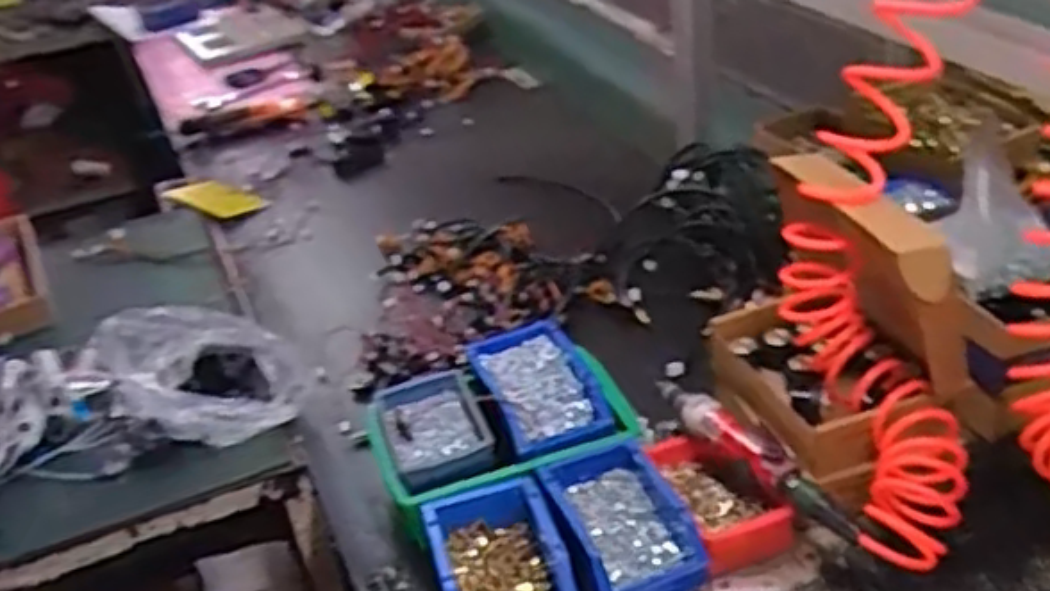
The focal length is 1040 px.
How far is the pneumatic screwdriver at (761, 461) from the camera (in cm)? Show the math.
Edge pixels: (657, 382), (859, 532)
Physical span across the line of sight ~ 23.4 cm
Span in the image = sqrt((859 - 657)**2 + (532 - 382)**2) = 252 px
Depth = focal length * physical span / span in the image = 1040 * 23.4 / 252 = 96.6 cm
